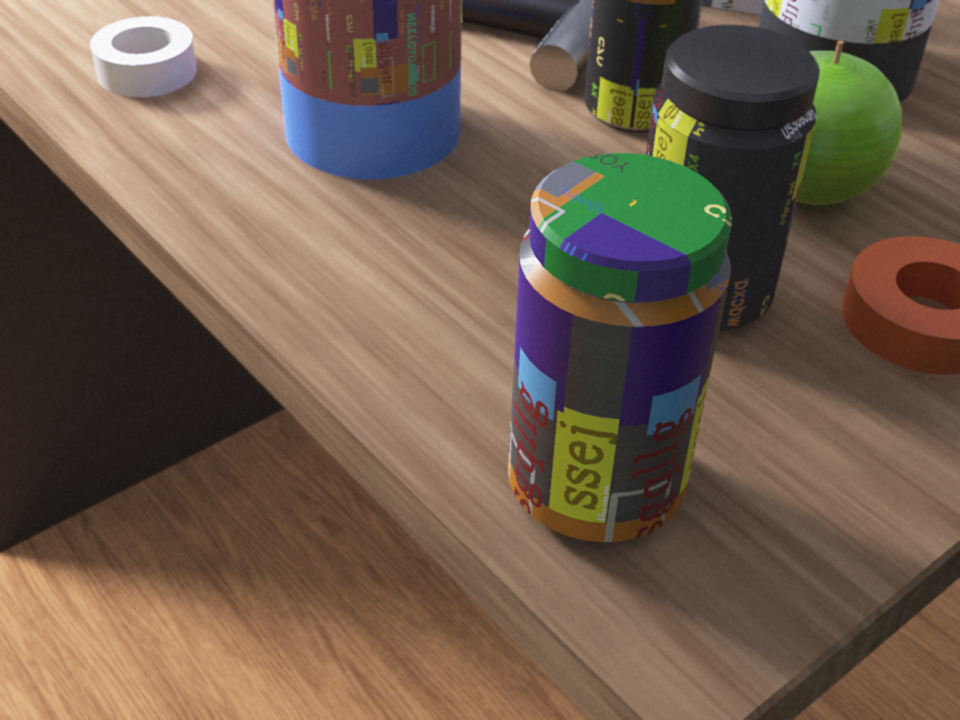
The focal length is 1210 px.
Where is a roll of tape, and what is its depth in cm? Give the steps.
Location: (145, 68)
Edge pixels: (95, 64), (193, 49)
Size in pixels = √((193 − 95)² + (64 − 49)²) = 99 px
Actual size ≈ 5.0 cm
Distance from the camera = focal length × actual size / size in pixels = 1210 × 5.0 / 99 = 61.1 cm
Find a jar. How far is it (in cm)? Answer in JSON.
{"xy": [741, 142], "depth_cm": 43.8}
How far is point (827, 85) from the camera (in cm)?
53.0
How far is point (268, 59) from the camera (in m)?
0.667
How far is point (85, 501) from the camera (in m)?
1.561
